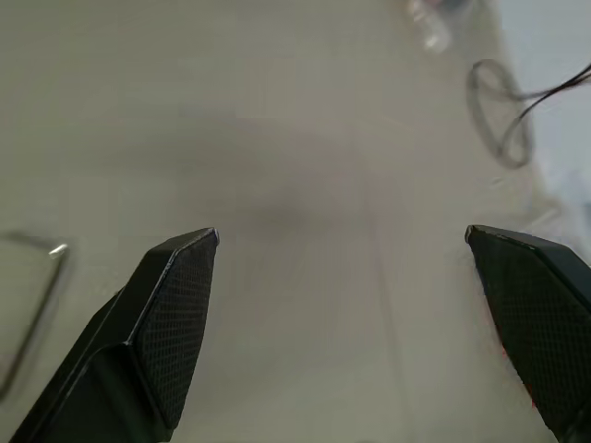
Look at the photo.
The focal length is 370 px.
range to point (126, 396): 60 millimeters
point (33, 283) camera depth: 169 millimeters
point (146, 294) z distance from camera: 64 millimeters
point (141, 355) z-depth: 59 millimeters
